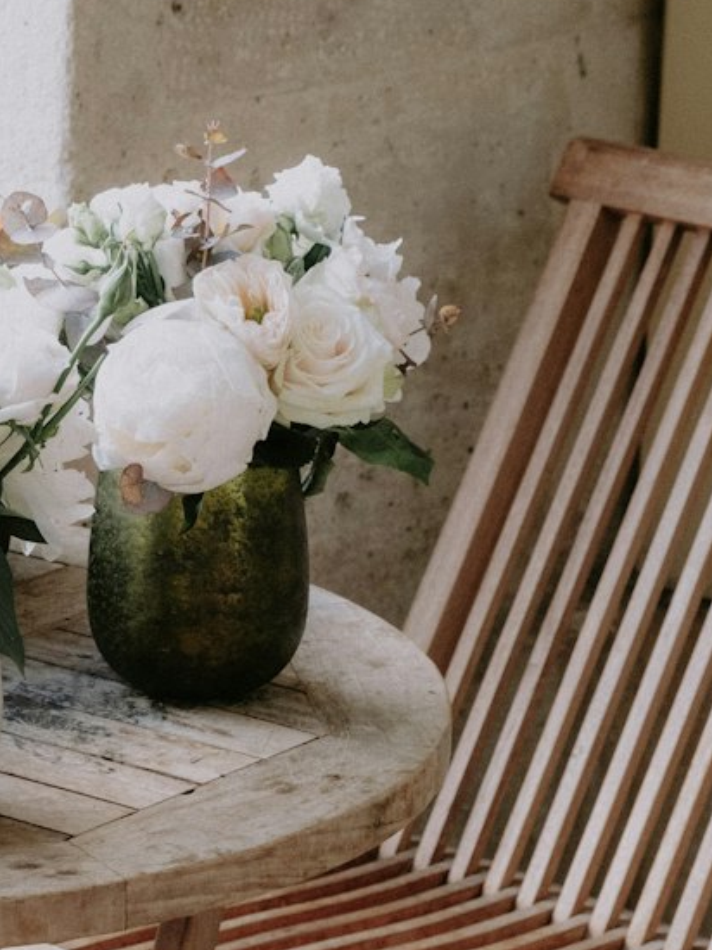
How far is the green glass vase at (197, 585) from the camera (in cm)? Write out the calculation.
Endpoints: (249, 467), (249, 698)
Real span ≈ 15.7 cm
Span in the image = 698 − 467 = 231 px
Focal length ≈ 2860 px
Distance = focal length × real span ÷ span in the image = 2860 × 15.7 ÷ 231 = 194.4 cm
